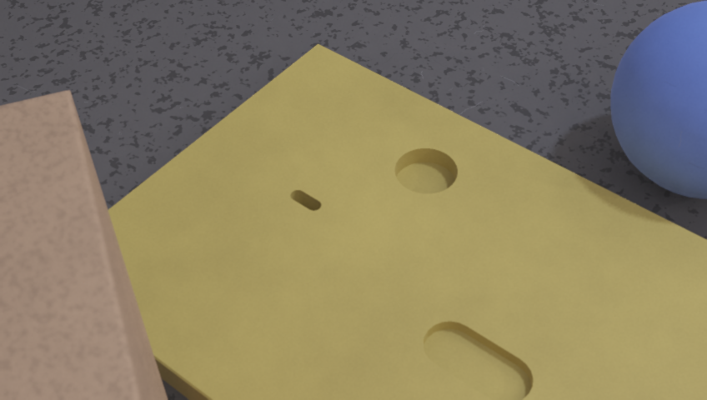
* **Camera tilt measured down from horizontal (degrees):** 48
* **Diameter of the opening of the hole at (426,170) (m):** 0.022
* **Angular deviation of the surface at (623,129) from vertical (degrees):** 7
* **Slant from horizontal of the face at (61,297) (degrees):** 0
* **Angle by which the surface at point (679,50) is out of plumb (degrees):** 54
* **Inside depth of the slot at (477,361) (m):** 0.004
